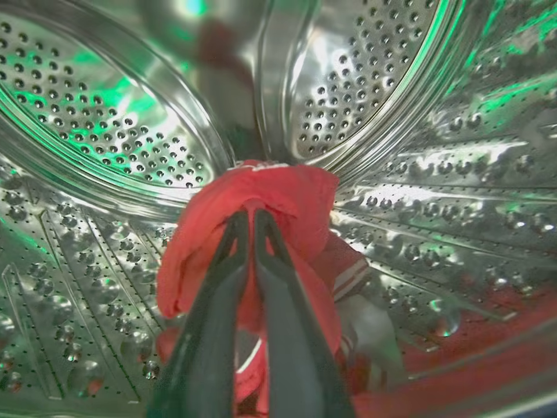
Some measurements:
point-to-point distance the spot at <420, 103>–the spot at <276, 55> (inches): 6.9
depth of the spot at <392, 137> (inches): 13.8
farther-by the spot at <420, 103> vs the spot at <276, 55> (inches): 2.1
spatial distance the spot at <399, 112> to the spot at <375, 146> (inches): 1.8
